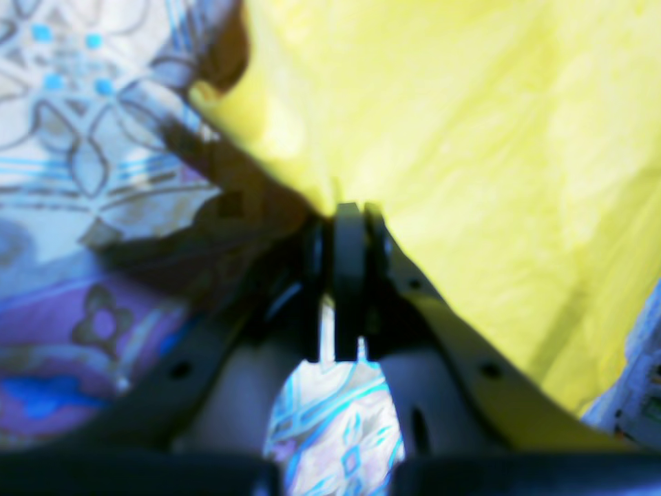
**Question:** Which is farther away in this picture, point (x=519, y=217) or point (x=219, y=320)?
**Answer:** point (x=519, y=217)

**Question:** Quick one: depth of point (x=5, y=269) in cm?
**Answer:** 8.2 cm

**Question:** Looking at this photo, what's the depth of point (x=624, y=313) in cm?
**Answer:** 49.1 cm

